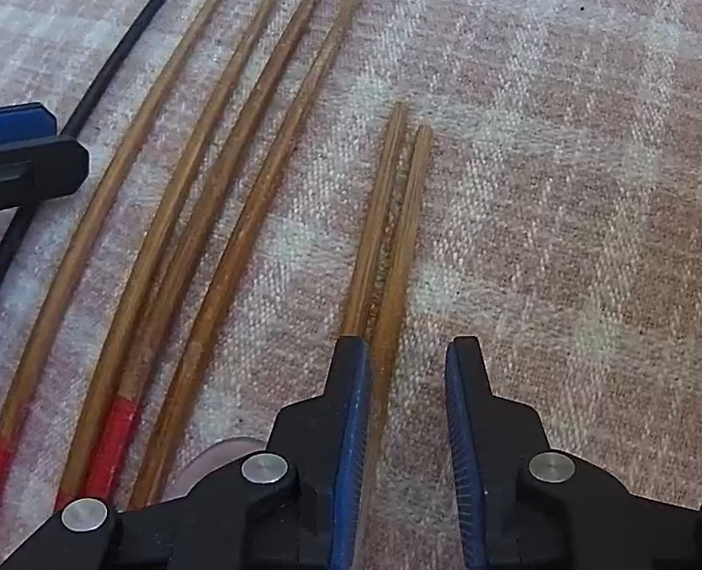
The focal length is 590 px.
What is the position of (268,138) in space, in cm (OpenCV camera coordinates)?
(-2.4, -4.1, 16.4)

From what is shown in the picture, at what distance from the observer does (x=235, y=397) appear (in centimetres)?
14.1

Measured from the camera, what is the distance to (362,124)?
0.518 ft

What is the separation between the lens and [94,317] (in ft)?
0.52

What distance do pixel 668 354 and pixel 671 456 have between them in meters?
0.02

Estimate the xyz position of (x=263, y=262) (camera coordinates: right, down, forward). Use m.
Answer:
(-0.022, -0.006, 0.151)

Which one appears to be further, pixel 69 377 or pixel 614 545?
pixel 69 377

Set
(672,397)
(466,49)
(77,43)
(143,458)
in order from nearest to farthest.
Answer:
(672,397) → (143,458) → (466,49) → (77,43)

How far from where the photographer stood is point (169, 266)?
15.2cm

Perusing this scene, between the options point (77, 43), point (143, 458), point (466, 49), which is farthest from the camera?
point (77, 43)

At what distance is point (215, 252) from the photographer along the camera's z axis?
155 millimetres

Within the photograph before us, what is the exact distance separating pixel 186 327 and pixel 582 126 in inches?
4.56

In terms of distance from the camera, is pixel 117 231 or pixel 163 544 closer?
pixel 163 544

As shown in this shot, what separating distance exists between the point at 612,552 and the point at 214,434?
9.9cm

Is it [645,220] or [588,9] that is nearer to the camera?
[645,220]

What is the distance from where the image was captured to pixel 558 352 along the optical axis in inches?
5.01

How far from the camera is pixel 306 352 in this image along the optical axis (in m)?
0.14

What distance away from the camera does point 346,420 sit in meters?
0.10

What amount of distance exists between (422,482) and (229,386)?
0.05 meters

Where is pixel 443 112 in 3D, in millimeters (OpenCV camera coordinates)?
(25, -46, 154)

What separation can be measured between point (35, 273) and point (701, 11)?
22.4 centimetres

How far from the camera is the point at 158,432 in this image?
139 mm

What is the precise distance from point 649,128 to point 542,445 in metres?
0.10
